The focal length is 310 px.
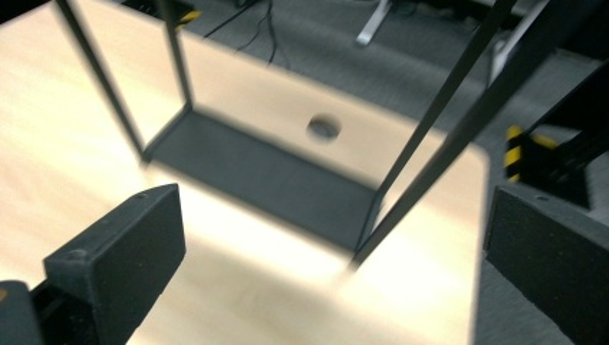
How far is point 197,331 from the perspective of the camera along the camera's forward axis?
0.985 feet

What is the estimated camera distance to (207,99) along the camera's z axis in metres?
0.47

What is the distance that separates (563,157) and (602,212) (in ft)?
0.89

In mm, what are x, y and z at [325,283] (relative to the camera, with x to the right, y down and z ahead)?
(23, 122, 339)

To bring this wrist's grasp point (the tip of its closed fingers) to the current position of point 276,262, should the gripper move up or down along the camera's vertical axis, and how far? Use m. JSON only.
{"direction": "down", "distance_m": 0.094}

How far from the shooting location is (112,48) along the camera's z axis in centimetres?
52.3

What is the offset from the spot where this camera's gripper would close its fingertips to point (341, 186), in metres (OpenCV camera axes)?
(0.040, 0.012, 0.296)

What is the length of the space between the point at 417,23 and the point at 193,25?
135.0cm

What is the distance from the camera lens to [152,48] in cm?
53.5

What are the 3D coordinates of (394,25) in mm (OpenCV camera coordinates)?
(558, -908, 1921)

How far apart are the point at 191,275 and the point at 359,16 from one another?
1.97 meters

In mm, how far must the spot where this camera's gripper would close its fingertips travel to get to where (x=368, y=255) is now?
229

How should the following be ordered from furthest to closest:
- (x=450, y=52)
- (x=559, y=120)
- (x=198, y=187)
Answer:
(x=450, y=52) > (x=559, y=120) > (x=198, y=187)

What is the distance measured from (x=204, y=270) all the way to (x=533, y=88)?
2098mm

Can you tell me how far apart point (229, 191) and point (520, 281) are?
33.3cm

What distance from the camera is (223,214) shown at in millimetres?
372

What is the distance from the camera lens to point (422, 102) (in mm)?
1530

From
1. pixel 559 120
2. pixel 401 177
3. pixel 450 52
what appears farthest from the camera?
pixel 450 52

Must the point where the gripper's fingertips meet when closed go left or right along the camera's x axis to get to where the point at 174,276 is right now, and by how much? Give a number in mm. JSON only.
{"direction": "left", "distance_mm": 144}

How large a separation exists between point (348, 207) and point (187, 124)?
0.810 feet

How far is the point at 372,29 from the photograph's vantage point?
181.8 centimetres

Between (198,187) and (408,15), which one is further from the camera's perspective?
(408,15)

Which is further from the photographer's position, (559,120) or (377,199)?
(559,120)

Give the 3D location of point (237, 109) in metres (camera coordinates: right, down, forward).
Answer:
(-0.099, -0.093, 0.466)

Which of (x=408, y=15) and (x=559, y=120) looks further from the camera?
(x=408, y=15)

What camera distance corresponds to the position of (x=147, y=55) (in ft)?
1.71

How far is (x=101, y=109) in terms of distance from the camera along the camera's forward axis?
0.44m
